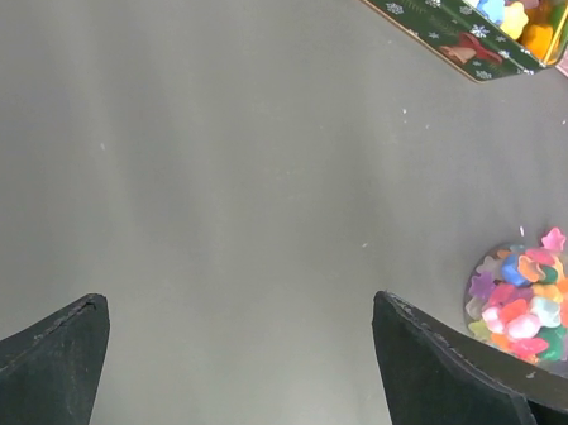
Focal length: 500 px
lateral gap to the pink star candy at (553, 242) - right by 0.25 m
